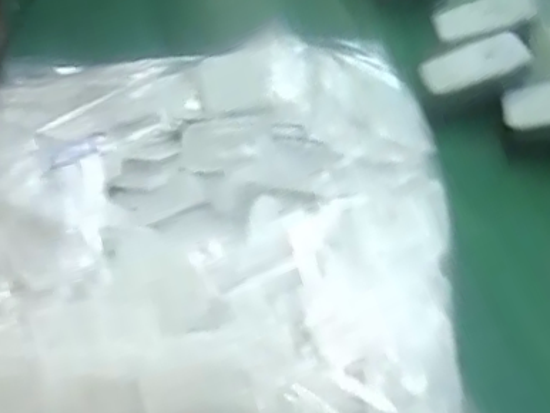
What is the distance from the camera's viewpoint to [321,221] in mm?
433

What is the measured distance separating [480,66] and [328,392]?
0.957ft

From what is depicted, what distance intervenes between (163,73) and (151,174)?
73 mm

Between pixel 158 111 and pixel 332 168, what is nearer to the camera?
pixel 332 168

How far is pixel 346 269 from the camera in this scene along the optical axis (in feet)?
1.339

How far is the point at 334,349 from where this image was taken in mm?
376

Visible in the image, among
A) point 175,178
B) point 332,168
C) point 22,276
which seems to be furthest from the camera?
point 175,178

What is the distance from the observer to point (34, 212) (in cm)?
43.6

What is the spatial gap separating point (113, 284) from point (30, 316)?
0.147 feet

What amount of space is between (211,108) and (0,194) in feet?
0.504

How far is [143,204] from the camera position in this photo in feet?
1.616

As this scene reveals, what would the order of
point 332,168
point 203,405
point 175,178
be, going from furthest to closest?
point 175,178
point 332,168
point 203,405

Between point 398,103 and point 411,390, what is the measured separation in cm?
21.0

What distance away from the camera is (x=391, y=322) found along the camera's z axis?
38.7cm

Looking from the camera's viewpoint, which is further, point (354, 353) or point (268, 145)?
point (268, 145)

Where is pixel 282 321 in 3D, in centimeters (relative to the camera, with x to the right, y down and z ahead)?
(0.3, 5.4, 38.9)

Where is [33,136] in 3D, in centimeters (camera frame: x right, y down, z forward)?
(-14.3, -4.2, 47.7)

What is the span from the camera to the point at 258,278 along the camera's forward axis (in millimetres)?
407

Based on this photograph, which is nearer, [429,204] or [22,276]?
[22,276]

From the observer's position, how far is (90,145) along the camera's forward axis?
452 millimetres

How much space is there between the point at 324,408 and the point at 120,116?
0.809ft

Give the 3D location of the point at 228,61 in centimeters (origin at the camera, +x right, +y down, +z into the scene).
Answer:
(-3.0, -9.5, 54.0)

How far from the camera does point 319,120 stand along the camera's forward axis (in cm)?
45.8
